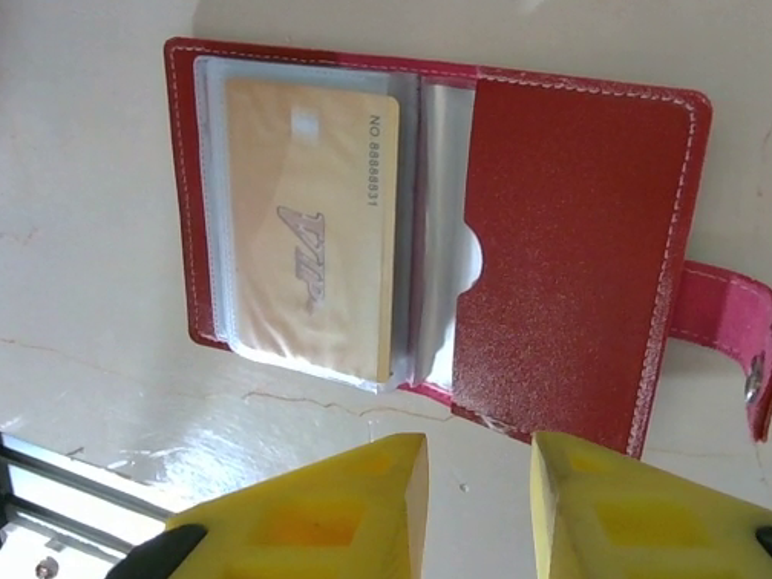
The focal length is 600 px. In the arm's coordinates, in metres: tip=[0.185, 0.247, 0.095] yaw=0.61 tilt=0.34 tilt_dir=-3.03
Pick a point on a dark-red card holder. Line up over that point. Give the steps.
Dark-red card holder: at (573, 239)
Spot straight below the gripper: (562, 294)
Gap right in the picture ~ 0.002 m
Gap up in the picture ~ 0.015 m
Picture right, in the arm's axes = (cos(yaw), sin(yaw)) = (cos(0.61), sin(0.61)) = (0.820, 0.573)
Picture up, in the arm's axes = (-sin(yaw), cos(yaw)) = (-0.573, 0.820)
Move = gap right * picture right + gap up * picture up = 0.002 * (0.820, 0.573) + 0.015 * (-0.573, 0.820) = (-0.007, 0.013) m
New position = tip + move = (0.185, 0.247) + (-0.007, 0.013) = (0.178, 0.260) m
Length of the move = sqrt((-0.007)**2 + 0.013**2) = 0.015 m
Lined up before the move (within 0.02 m)? 0.015 < 0.02, so yes
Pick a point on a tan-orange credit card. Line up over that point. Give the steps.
Tan-orange credit card: at (311, 236)
Spot straight below the gripper: (562, 294)
Gap right in the picture ~ -0.074 m
Gap up in the picture ~ 0.011 m
Picture right, in the arm's axes = (cos(yaw), sin(yaw)) = (cos(0.61), sin(0.61)) = (0.820, 0.573)
Picture up, in the arm's axes = (-sin(yaw), cos(yaw)) = (-0.573, 0.820)
Move = gap right * picture right + gap up * picture up = -0.074 * (0.820, 0.573) + 0.011 * (-0.573, 0.820) = (-0.067, -0.033) m
New position = tip + move = (0.185, 0.247) + (-0.067, -0.033) = (0.118, 0.214) m
Length of the move = sqrt((-0.067)**2 + (-0.033)**2) = 0.075 m
Lined up before the move (within 0.02 m)? 0.075 >= 0.02, so no
